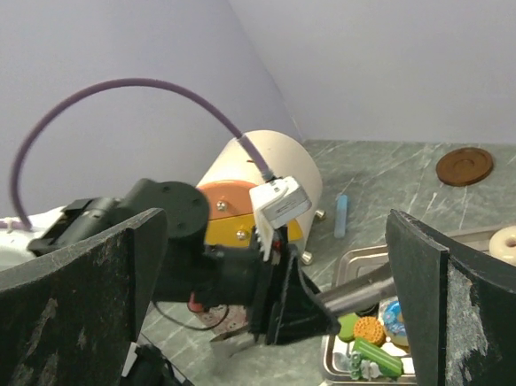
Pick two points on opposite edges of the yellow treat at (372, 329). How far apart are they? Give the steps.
Actual size ≈ 4.8 cm
Opposite edges: (356, 323), (385, 335)
Apparent size = √((385 - 356)² + (335 - 323)²) = 31 px
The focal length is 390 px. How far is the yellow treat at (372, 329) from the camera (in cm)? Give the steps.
Distance = focal length × actual size / apparent size = 390 × 4.8 / 31 = 60.4 cm
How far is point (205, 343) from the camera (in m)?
0.758
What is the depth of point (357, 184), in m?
0.919
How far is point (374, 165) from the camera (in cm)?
94.7
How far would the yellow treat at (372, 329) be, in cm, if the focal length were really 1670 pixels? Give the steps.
Distance = focal length × actual size / apparent size = 1670 × 4.8 / 31 = 258.6 cm
